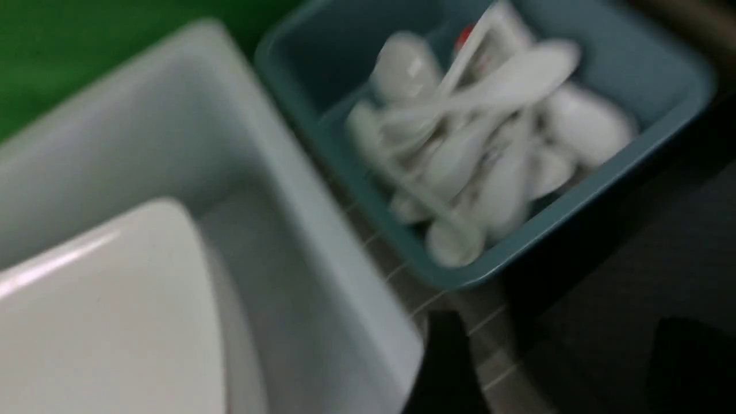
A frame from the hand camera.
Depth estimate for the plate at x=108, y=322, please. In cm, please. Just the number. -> 38.1
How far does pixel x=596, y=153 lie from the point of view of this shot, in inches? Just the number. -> 15.4
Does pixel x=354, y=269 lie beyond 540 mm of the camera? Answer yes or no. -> No
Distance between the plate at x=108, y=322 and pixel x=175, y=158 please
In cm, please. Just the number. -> 15.3
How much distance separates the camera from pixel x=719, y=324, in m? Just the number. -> 0.359
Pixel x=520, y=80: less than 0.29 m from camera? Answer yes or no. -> No
